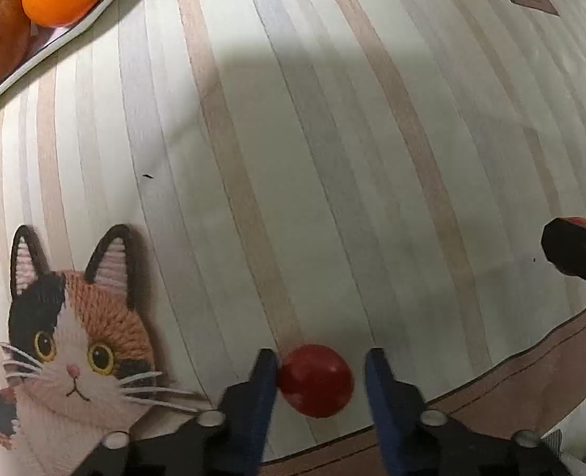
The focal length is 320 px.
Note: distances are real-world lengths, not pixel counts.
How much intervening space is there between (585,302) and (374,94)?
0.599 ft

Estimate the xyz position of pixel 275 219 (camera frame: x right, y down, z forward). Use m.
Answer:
(-0.008, -0.008, 0.137)

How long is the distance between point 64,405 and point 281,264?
5.66 inches

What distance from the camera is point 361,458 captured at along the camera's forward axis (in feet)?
0.42

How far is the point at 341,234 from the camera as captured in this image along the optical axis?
138 mm

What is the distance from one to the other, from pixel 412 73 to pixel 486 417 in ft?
0.62

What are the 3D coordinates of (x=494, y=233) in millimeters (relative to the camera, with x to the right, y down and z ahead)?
(102, -5, 141)

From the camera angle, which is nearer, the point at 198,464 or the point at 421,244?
the point at 198,464

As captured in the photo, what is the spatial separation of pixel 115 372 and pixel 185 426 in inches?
3.30

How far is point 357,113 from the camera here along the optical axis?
142mm

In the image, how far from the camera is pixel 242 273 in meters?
0.14

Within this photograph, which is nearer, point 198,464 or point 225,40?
point 198,464

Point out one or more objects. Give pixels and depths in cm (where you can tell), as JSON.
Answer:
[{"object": "striped tablecloth", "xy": [317, 127], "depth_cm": 14.1}, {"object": "long white plate", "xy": [50, 44]}, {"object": "printed cat", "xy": [75, 337], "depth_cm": 12.9}]

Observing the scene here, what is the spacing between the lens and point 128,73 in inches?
5.53

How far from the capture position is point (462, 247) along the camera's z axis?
13.9 cm

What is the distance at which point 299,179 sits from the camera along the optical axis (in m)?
0.14

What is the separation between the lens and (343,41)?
14.6 centimetres
